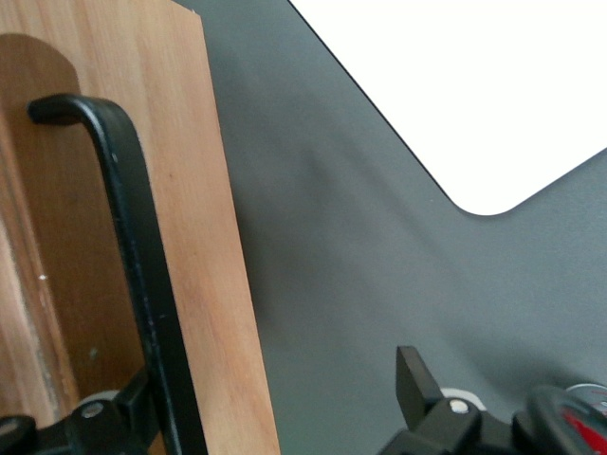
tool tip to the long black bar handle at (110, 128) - 4.2 in
